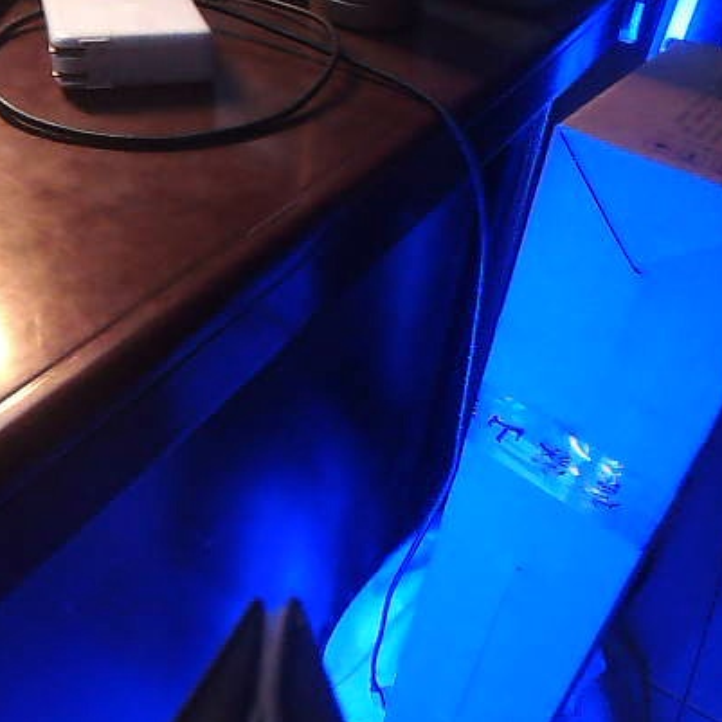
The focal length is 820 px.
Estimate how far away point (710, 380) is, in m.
0.38
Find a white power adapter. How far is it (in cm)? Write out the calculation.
Location: (114, 33)
Endpoints: (48, 38), (210, 32)
Apparent size = √((210 - 48)² + (38 - 32)²) = 162 px
True size ≈ 7.8 cm
Depth = focal length · true size / apparent size = 820 · 7.8 / 162 = 39.5 cm
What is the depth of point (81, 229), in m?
0.32
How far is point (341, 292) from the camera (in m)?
0.38
